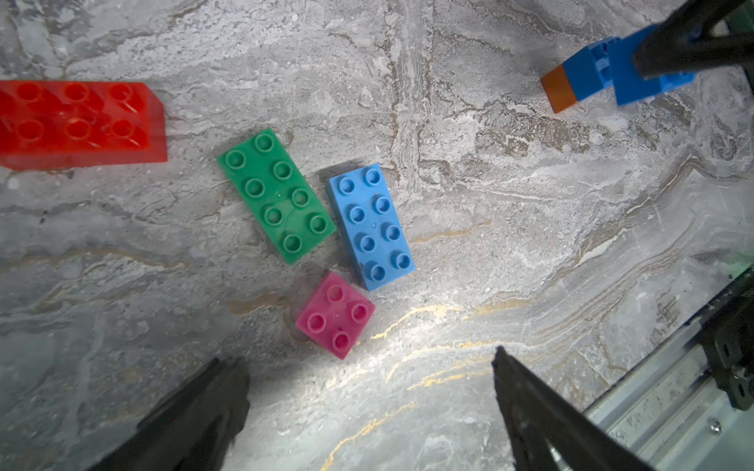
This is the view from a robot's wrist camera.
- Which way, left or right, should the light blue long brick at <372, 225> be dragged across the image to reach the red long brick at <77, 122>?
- Left
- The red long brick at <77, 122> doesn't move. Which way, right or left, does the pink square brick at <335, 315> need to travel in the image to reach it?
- Left
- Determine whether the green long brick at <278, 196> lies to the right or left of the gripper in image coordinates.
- Left
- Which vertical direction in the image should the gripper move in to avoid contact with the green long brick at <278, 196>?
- Down
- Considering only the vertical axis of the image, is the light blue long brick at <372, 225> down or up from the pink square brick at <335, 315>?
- Up
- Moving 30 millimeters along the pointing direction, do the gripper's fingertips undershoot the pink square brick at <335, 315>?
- Yes
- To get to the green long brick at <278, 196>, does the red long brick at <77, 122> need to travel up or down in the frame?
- Down
